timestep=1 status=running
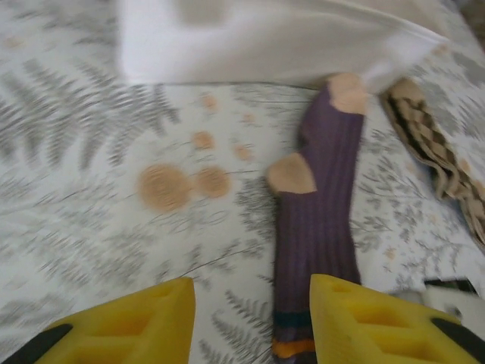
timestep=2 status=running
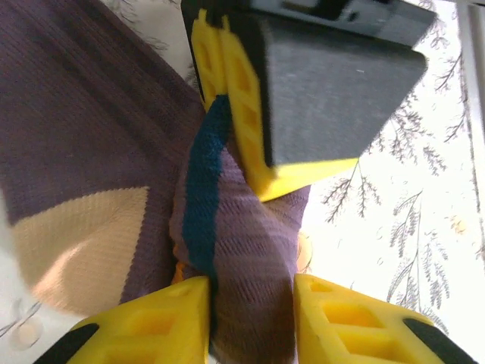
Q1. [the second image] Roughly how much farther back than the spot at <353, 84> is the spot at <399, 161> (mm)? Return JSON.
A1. {"estimate_mm": 80}

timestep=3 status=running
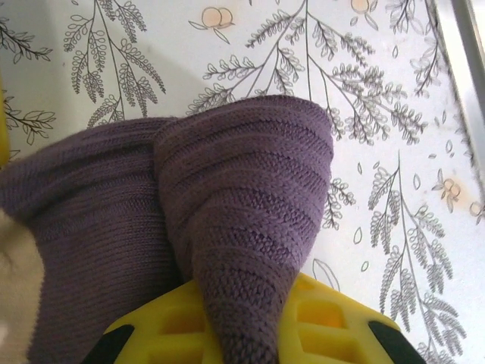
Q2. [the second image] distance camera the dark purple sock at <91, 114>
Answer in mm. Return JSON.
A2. {"estimate_mm": 114}

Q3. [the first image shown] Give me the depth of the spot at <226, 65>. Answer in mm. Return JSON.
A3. {"estimate_mm": 267}

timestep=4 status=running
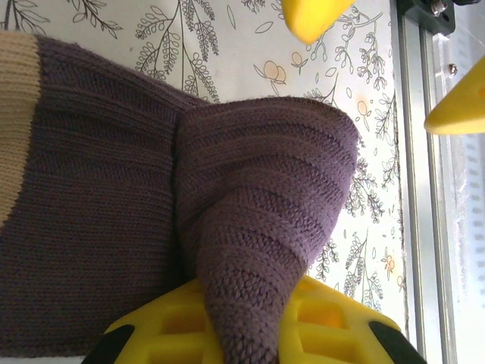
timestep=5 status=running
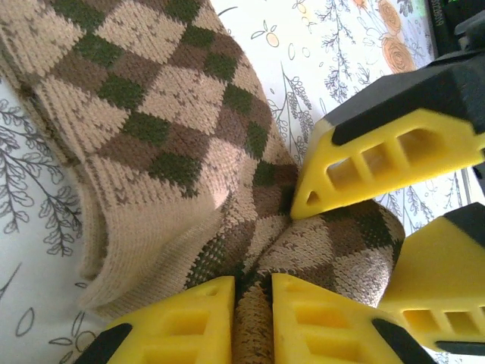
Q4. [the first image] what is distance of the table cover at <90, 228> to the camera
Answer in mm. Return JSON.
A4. {"estimate_mm": 198}

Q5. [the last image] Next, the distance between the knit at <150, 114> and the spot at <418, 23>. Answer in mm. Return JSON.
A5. {"estimate_mm": 272}

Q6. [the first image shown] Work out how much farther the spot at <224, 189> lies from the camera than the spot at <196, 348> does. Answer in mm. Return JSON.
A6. {"estimate_mm": 54}

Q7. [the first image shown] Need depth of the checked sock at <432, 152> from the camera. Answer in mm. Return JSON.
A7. {"estimate_mm": 376}

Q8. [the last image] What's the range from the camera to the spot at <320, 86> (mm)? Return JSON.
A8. {"estimate_mm": 162}

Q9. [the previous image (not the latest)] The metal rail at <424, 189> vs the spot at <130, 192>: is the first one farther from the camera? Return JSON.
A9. {"estimate": true}

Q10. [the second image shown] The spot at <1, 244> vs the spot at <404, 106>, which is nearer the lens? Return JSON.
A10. {"estimate": "spot at <1, 244>"}

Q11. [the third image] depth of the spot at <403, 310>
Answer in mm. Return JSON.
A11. {"estimate_mm": 126}

